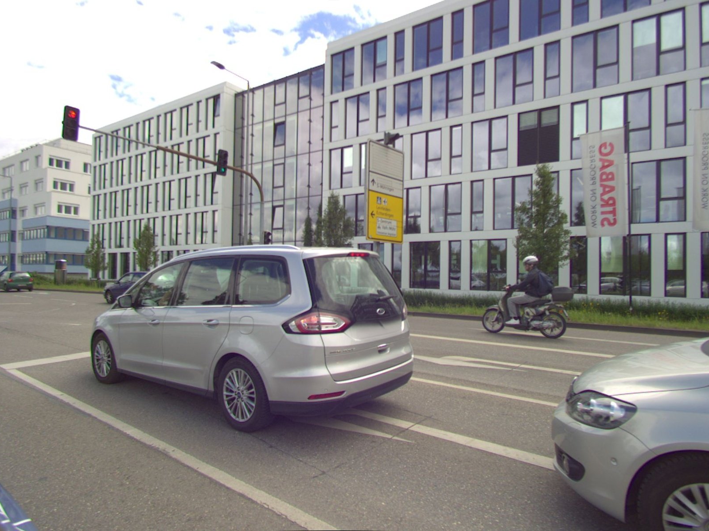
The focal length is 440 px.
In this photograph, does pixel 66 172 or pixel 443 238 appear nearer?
pixel 443 238

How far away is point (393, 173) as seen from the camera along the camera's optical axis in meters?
16.6

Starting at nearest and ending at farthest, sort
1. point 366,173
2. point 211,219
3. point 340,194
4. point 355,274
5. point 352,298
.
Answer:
point 352,298 < point 355,274 < point 366,173 < point 340,194 < point 211,219

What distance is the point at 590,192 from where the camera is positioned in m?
17.8

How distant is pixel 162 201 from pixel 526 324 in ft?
142

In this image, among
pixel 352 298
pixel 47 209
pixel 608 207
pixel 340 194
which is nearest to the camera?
pixel 352 298

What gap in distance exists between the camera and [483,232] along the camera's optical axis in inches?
1041

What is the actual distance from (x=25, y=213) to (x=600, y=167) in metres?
81.0

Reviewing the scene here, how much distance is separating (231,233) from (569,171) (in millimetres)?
28308

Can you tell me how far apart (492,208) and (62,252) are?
63.2m

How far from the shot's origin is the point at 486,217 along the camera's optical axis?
2633 centimetres

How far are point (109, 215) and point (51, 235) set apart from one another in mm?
19885

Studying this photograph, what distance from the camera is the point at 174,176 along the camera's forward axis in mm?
43823

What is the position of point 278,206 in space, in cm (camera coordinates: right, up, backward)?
(-644, 487, -3744)

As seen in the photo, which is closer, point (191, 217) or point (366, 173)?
point (366, 173)

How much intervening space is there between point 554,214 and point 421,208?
34.2 feet

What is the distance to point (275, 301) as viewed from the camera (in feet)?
15.2

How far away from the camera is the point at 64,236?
6377cm

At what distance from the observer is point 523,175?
83.4ft

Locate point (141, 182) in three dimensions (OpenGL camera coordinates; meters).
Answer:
(-23.21, 8.78, -47.21)

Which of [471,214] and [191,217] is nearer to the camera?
[471,214]

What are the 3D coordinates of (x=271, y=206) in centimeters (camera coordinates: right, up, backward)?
(-729, 500, -3842)

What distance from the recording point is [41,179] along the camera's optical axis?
6504 cm
